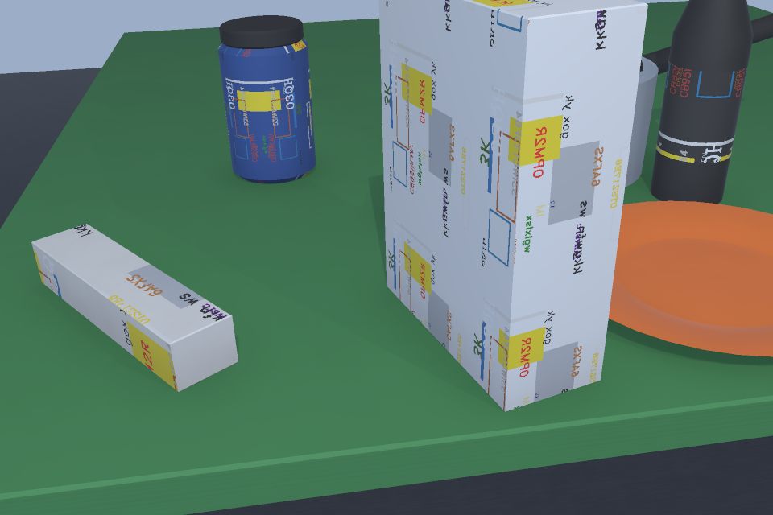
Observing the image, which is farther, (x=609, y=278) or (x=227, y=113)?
(x=227, y=113)

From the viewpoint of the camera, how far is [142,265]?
524 millimetres

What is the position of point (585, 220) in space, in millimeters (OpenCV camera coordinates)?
(101, -19, 399)

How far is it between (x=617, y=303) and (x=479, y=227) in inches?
5.74

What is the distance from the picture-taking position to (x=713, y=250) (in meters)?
0.589

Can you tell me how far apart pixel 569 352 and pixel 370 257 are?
8.15 inches

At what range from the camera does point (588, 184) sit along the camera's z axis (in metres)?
0.390

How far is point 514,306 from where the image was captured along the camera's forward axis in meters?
0.404

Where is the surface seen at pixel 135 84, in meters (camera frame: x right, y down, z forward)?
(-0.334, -0.230, 1.053)

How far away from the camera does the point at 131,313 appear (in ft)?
1.545

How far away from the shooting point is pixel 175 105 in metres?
0.964

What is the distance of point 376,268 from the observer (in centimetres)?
58.5

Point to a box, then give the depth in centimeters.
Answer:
(138,306), 47.8 centimeters

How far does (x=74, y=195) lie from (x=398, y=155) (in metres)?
0.374

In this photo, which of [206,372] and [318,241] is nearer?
[206,372]

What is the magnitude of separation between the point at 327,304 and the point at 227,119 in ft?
0.868

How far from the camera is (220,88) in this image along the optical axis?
3.377ft

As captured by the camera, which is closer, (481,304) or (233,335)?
(481,304)
